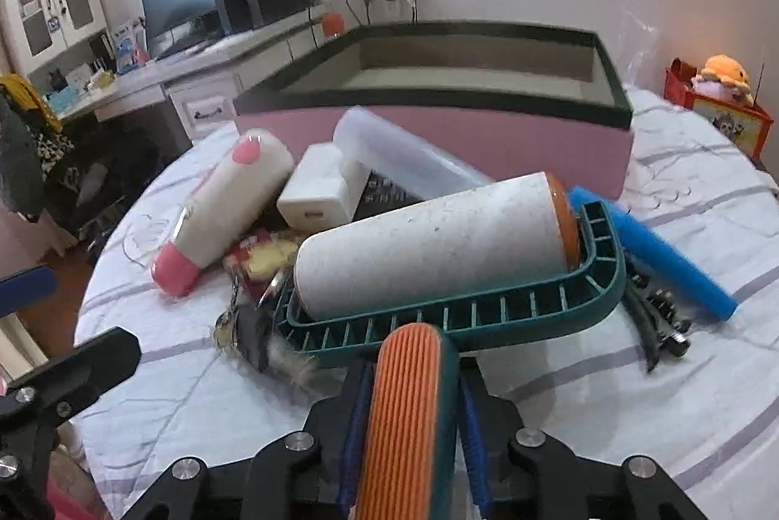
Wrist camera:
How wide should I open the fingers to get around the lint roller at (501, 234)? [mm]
approx. 31 mm
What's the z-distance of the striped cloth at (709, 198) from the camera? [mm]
approx. 193 mm
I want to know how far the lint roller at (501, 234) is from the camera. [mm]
approx. 107 mm
